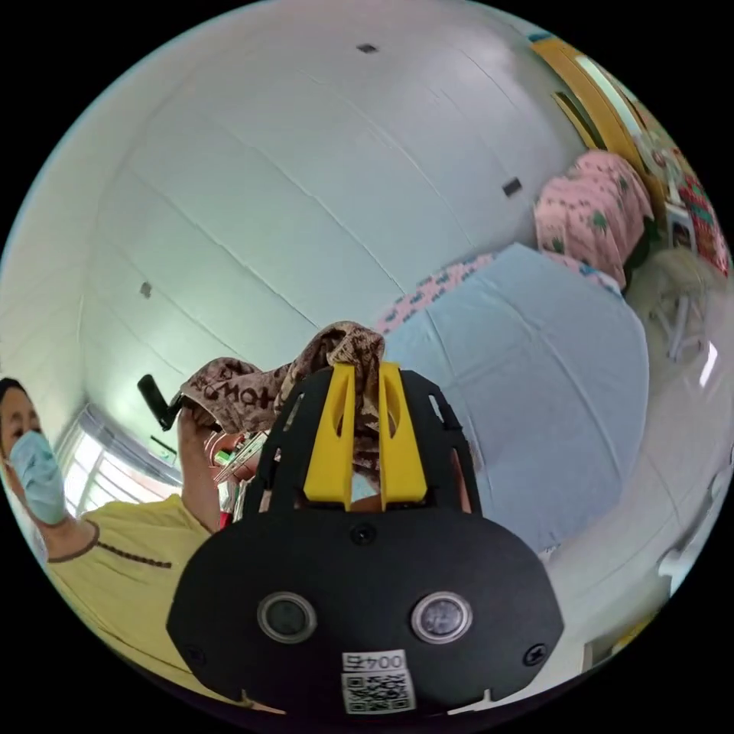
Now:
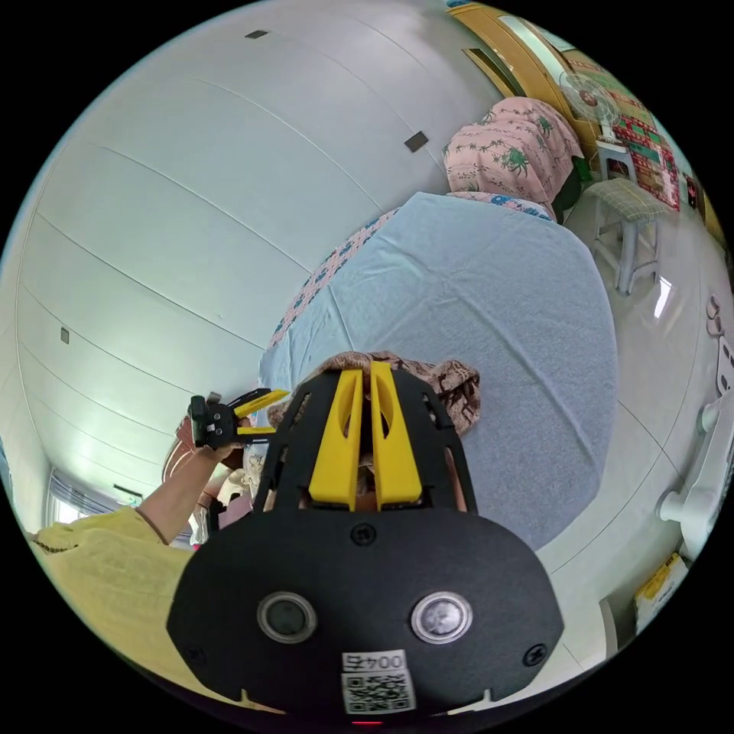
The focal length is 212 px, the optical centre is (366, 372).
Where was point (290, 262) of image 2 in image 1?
[389, 280]
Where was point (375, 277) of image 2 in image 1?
[476, 315]
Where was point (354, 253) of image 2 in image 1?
[453, 286]
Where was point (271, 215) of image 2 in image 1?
[379, 235]
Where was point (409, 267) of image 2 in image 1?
[508, 314]
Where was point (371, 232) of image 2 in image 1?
[470, 270]
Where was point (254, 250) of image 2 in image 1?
[359, 263]
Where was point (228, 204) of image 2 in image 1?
[343, 216]
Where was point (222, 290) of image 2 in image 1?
[323, 292]
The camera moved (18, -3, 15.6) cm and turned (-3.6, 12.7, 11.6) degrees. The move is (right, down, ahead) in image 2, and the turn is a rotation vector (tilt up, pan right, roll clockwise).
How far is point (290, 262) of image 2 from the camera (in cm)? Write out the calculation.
In image 1: (389, 280)
Lens distortion: too large to triangulate
Estimated depth ≈ 113.1 cm
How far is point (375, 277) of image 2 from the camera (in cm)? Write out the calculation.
In image 1: (476, 315)
Lens distortion: too large to triangulate
Estimated depth ≈ 69.5 cm
